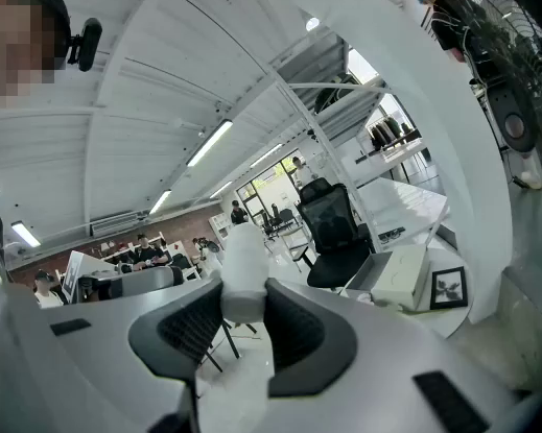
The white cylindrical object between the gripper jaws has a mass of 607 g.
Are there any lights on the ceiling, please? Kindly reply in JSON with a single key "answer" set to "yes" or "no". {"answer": "yes"}
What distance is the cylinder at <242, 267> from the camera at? 0.10 meters
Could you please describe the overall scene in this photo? This is a wide-angle, tilted view of a bright, open indoor workspace with a pale ceiling and long strip lights. In the foreground, black gripper jaws are around a white cylindrical object above a light-coloured surface. Desks, chairs and several people can be seen further back.
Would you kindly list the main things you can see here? I can see black gripper jaws, a white cylindrical object, a black office chair, a white box, a small framed picture, desks, ceiling lights and several people.
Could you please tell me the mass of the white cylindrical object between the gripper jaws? The white cylindrical object has a mass of 607 g.
